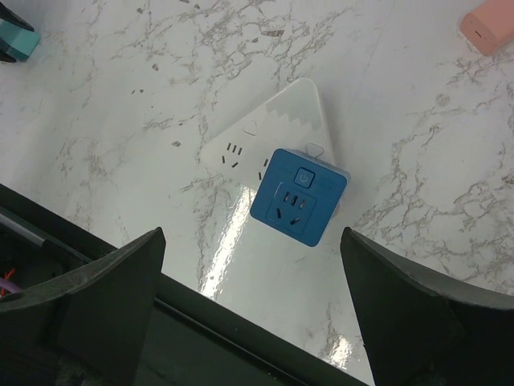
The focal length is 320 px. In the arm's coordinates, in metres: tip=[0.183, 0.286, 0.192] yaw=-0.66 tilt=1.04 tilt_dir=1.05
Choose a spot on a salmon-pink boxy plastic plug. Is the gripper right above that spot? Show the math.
Salmon-pink boxy plastic plug: at (487, 26)
Spot straight below the gripper: (295, 240)
Offset right in the image ≈ 0.183 m
Offset up in the image ≈ 0.190 m
Image right, in the arm's axes = (cos(yaw), sin(yaw)) = (cos(-0.66), sin(-0.66)) = (0.790, -0.613)
Image up, in the arm's axes = (-sin(yaw), cos(yaw)) = (0.613, 0.790)
Move = offset right * image right + offset up * image up = 0.183 * (0.790, -0.613) + 0.190 * (0.613, 0.790) = (0.261, 0.038) m
Target = tip + move = (0.183, 0.286) + (0.261, 0.038) = (0.444, 0.324) m
Length of the move = sqrt(0.261^2 + 0.038^2) = 0.264 m
Lined up (within 0.02 m)? 0.264 >= 0.02, so no
